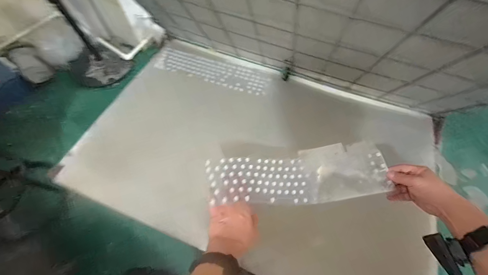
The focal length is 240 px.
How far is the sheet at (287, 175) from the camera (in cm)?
52.7
